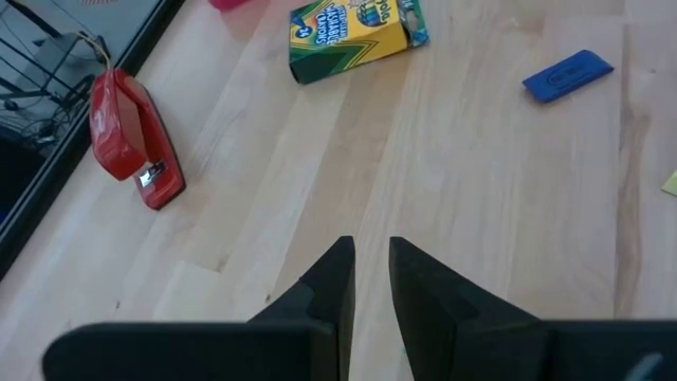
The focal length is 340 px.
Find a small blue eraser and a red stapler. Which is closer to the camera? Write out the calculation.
Small blue eraser: pixel (568, 75), depth ≈ 21.7 cm
Red stapler: pixel (133, 138), depth ≈ 28.2 cm
Compare the depths: 21.7 < 28.2
Closer to the camera: small blue eraser
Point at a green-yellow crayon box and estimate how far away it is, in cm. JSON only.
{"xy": [355, 38], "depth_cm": 27.1}
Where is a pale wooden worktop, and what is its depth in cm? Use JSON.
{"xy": [477, 191], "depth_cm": 21.0}
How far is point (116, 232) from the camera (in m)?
0.31
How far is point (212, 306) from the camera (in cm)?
23.9
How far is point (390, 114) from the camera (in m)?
0.26
